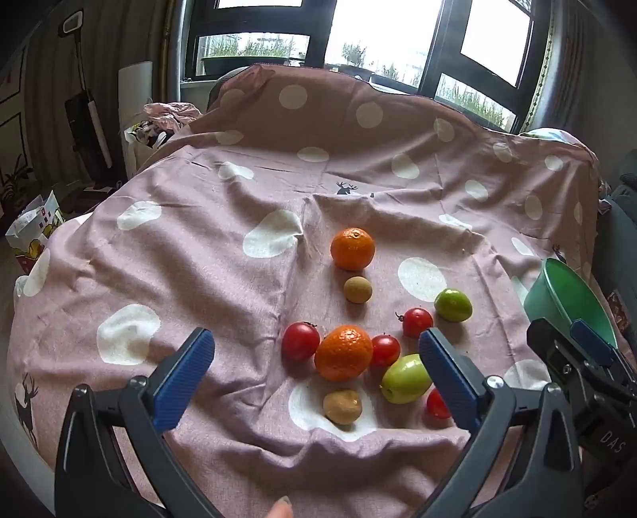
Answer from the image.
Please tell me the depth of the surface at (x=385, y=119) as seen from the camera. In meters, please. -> about 0.506 m
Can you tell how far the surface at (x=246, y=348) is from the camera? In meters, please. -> about 0.155 m
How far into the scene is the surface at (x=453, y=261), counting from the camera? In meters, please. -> about 0.304 m
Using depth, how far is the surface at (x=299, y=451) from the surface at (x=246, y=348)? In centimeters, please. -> about 7.8 cm
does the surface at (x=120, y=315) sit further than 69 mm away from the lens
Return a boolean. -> true
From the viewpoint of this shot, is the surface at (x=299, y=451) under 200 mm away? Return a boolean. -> true
